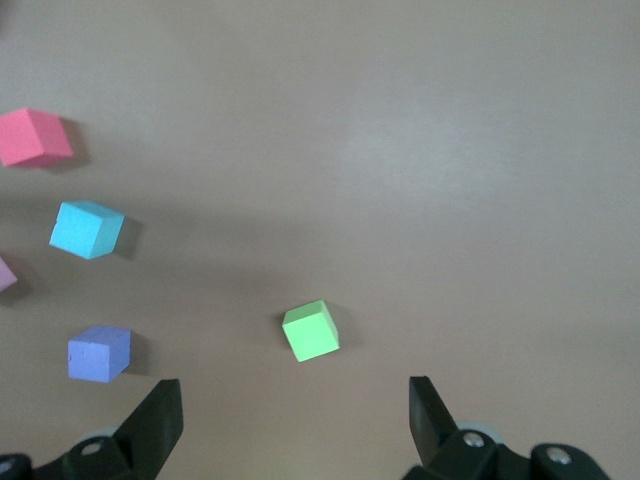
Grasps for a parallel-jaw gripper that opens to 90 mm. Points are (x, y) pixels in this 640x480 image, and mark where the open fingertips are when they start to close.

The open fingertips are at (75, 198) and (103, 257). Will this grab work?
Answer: Yes

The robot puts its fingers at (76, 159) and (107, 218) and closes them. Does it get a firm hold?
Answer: No

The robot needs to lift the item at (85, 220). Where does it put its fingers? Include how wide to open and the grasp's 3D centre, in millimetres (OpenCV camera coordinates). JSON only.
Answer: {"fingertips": [[75, 198], [104, 257]], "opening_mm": 90, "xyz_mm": [-328, -19, 542]}

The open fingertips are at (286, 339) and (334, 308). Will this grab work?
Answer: Yes

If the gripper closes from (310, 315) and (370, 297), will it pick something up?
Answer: No

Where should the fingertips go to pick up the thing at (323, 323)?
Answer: [[281, 334], [340, 316]]

